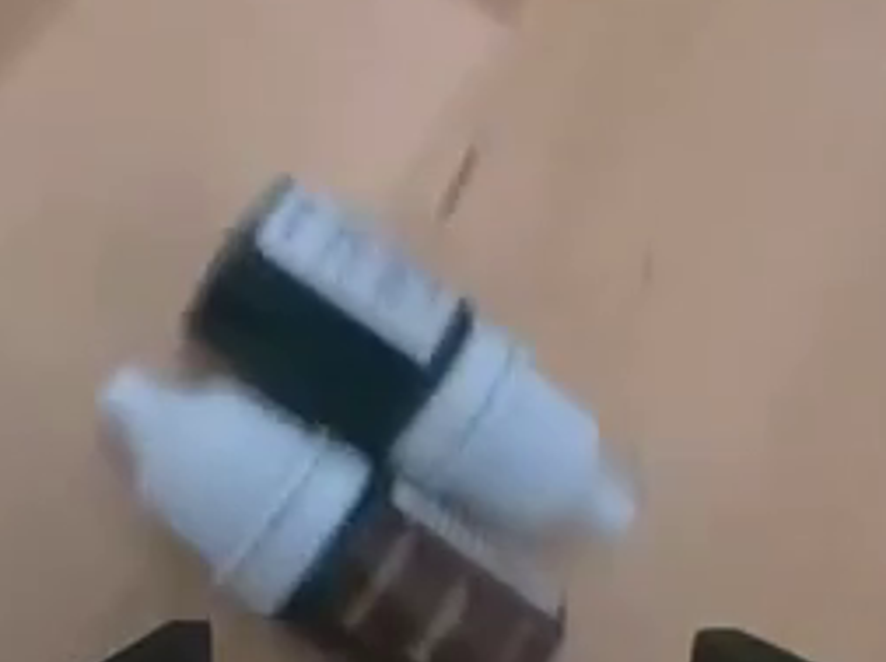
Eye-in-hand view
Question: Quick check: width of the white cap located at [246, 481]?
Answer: 15 mm wide.

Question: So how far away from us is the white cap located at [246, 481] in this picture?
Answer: Estimated at 108 mm.

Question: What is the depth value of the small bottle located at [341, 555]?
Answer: Roughly 107 mm from the viewpoint.

